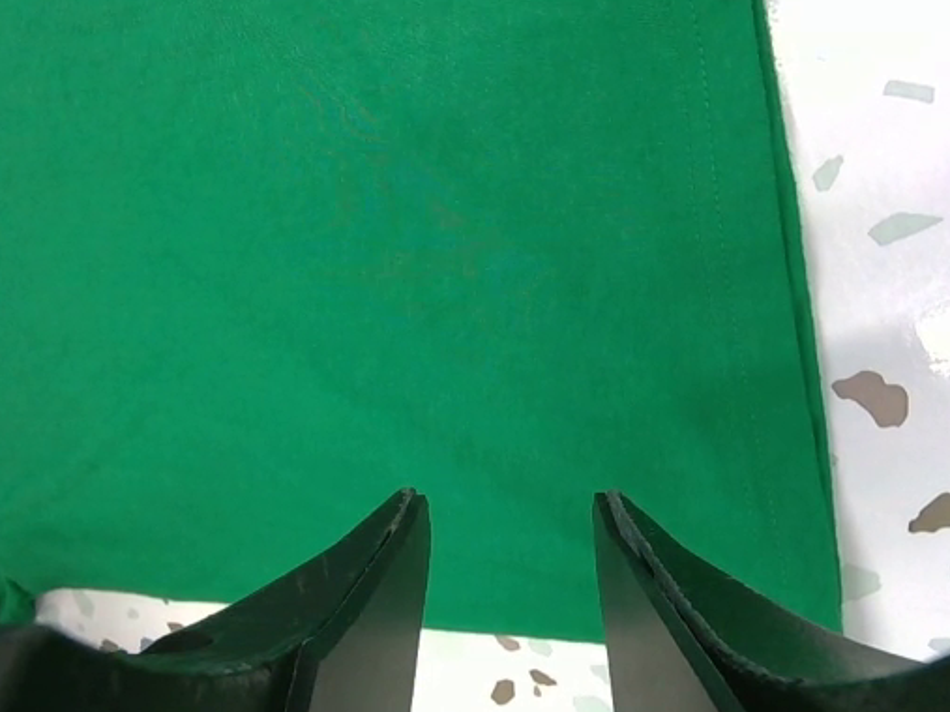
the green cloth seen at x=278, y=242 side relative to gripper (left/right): Left
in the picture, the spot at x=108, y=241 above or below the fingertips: Above
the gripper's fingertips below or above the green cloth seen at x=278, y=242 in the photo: Below
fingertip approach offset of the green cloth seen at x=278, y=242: 12.1 cm
